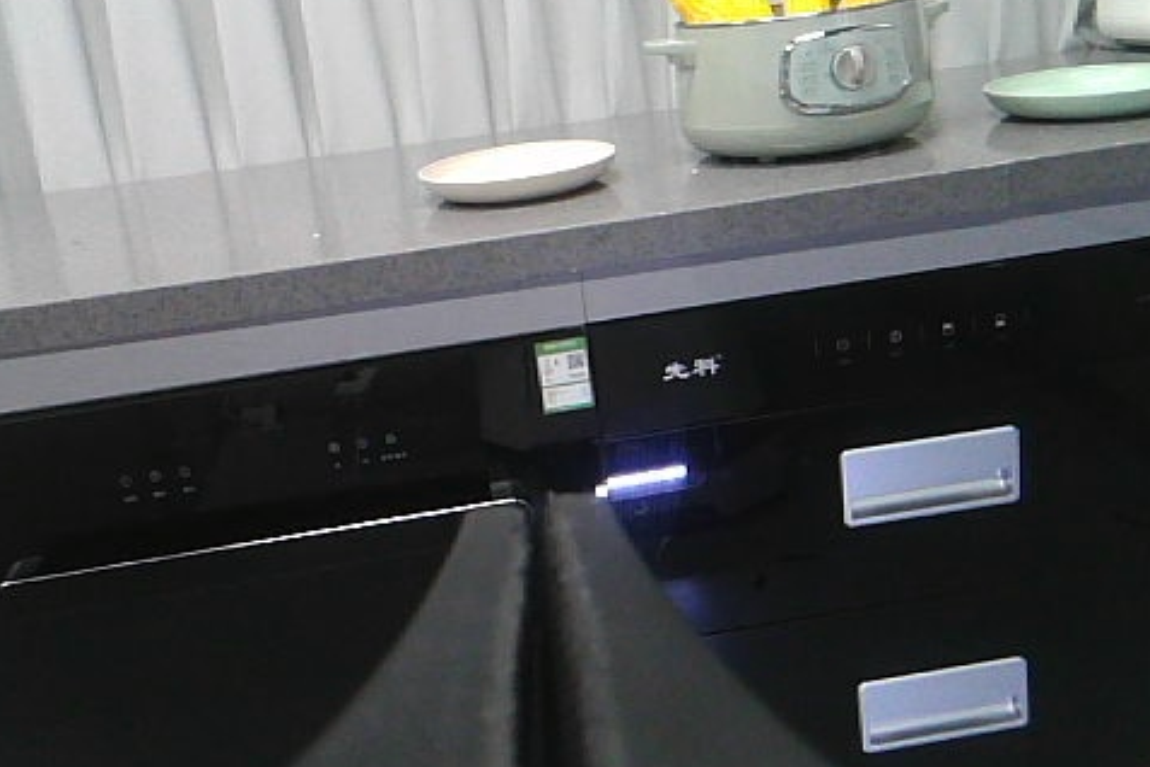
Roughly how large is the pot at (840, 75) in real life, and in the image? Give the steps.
Real size: about 23.3 cm
Endpoints: (679, 99), (929, 62)
Apparent size = sqrt((929 - 679)^2 + (99 - 62)^2) = 253 px
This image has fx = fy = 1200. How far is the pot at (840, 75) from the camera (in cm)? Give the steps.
Distance = focal length * real size / apparent size = 1200 * 23.3 / 253 = 110.5 cm
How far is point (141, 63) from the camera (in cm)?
156.0
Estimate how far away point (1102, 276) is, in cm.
106.5
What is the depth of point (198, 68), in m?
1.594
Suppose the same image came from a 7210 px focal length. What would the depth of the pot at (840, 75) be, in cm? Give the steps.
Distance = focal length * real size / apparent size = 7210 * 23.3 / 253 = 664.0 cm
